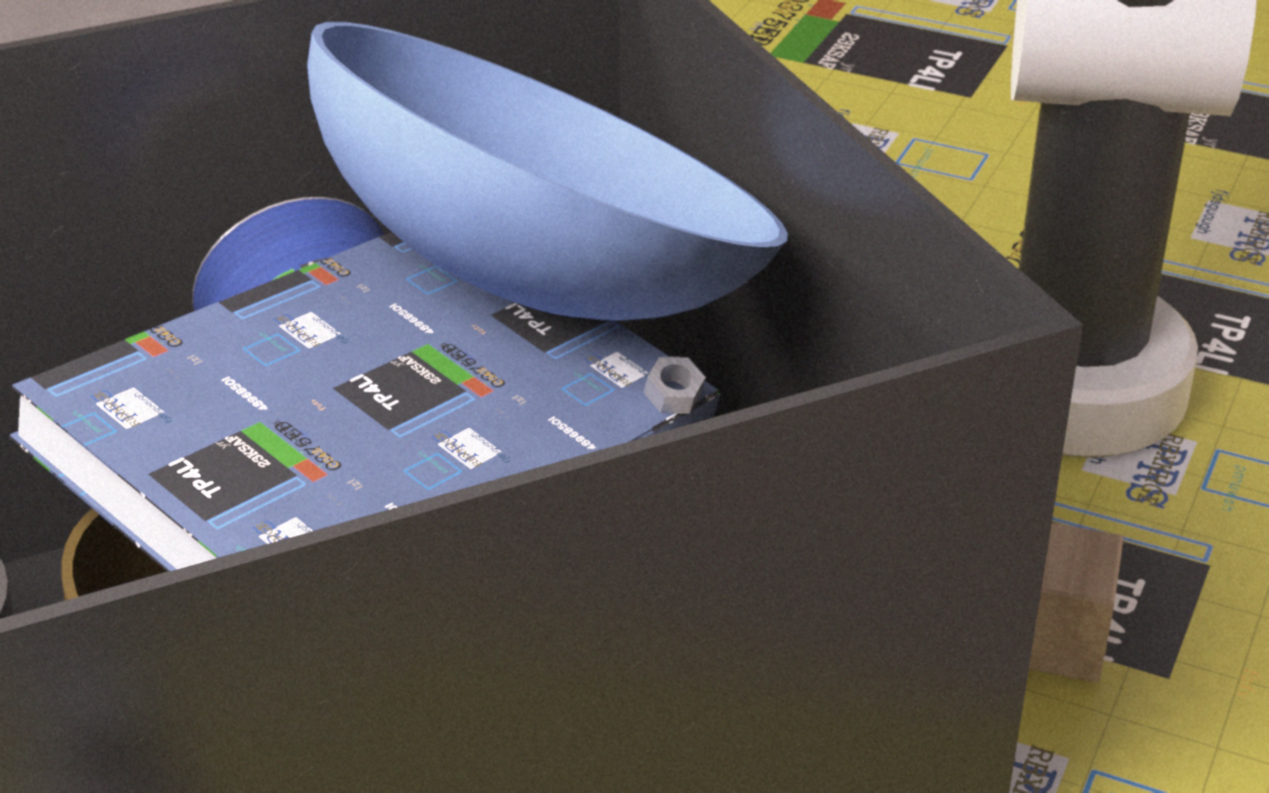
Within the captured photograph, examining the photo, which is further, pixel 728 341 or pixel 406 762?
pixel 728 341

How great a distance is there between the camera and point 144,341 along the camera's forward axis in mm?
618

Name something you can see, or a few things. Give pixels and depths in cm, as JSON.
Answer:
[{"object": "bowl", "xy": [519, 208], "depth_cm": 58.9}, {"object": "block", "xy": [1076, 602], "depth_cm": 74.5}]

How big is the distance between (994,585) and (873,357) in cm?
9.8

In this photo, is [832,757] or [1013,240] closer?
[832,757]

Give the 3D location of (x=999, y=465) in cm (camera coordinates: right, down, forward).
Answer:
(10.4, 2.0, 58.3)

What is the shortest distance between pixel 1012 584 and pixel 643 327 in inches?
11.11

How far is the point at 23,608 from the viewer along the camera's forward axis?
0.794m

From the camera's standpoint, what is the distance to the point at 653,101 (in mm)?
791

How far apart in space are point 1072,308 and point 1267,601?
144 mm

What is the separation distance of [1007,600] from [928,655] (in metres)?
0.029

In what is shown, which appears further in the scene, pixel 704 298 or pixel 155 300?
pixel 155 300

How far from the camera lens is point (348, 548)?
1.625ft

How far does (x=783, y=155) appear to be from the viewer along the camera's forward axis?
2.293ft

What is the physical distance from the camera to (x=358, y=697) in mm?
524

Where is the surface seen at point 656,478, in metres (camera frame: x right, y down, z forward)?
(0.006, 0.021, 0.527)

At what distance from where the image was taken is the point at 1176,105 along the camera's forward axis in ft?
2.612

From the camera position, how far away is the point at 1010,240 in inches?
40.14
